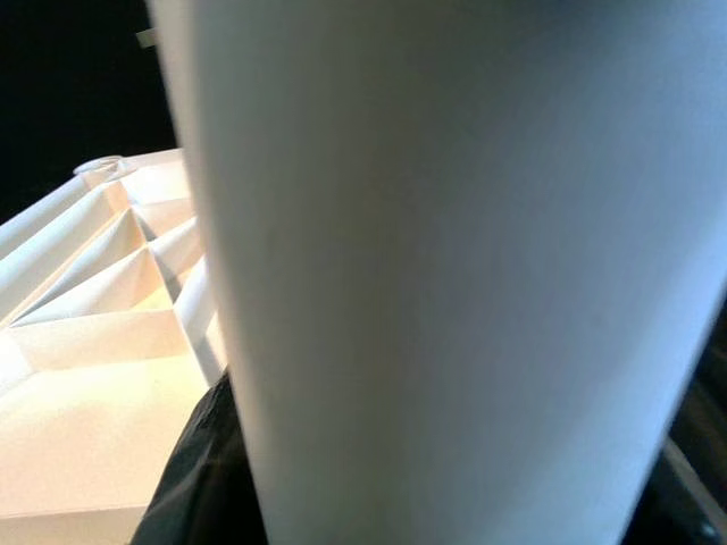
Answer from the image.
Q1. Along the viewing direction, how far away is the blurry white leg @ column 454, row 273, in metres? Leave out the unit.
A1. 0.049

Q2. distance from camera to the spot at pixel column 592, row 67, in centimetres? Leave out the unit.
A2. 4.4

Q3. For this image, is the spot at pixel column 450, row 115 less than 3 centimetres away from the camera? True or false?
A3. false

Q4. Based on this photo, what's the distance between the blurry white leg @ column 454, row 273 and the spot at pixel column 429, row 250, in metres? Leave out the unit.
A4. 0.004

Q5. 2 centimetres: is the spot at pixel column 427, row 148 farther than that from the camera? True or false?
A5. true

